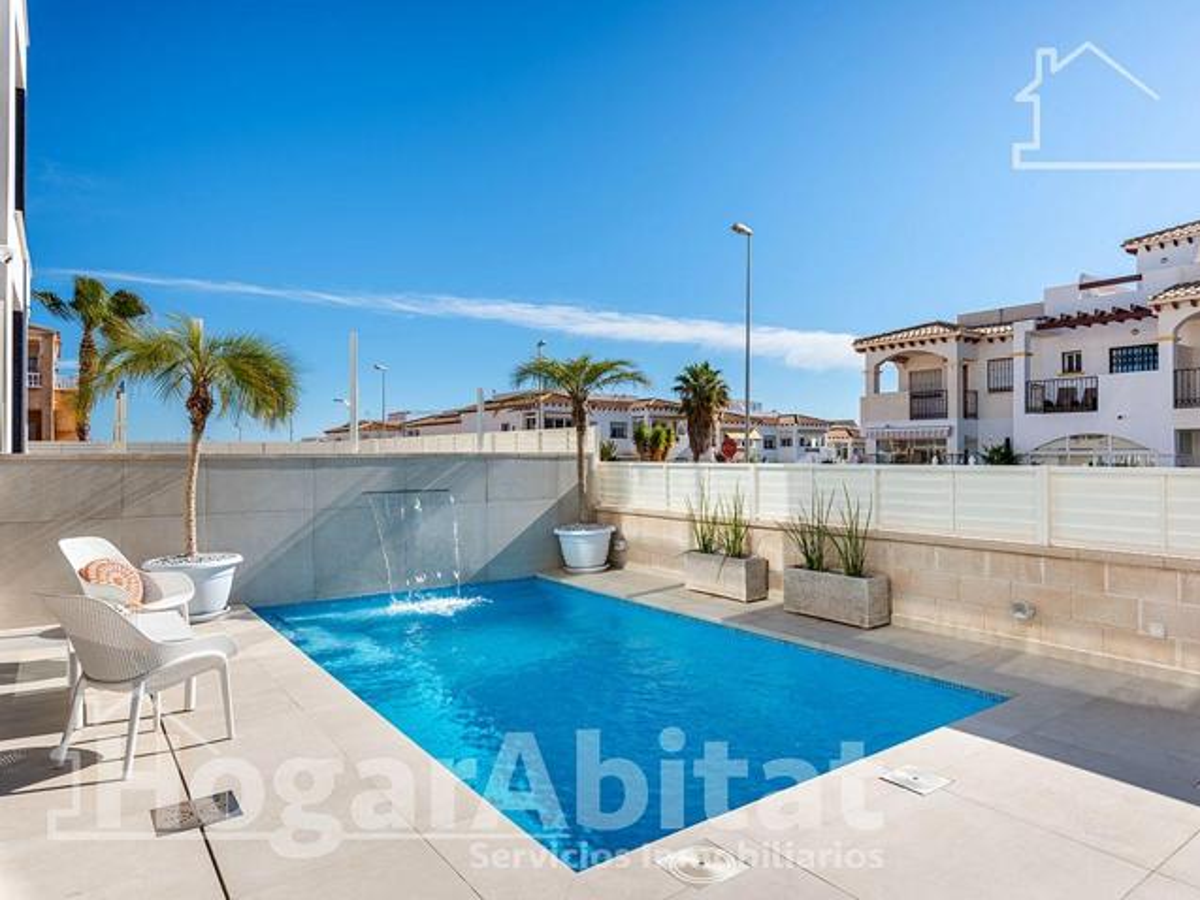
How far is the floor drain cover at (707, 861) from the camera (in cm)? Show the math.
Edges: (662, 870), (740, 857)
Actual span ≈ 33.8 cm
Apparent span = √((740 - 662)² + (870 - 857)²) = 79 px
Focal length ≈ 700 px
Depth = focal length × actual span / apparent span = 700 × 33.8 / 79 = 299.5 cm
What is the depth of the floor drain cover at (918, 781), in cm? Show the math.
Edges: (882, 772), (941, 788)
Actual span ≈ 33.9 cm
Apparent span = √((941 - 882)² + (788 - 772)²) = 61 px
Depth = focal length × actual span / apparent span = 700 × 33.9 / 61 = 389.0 cm
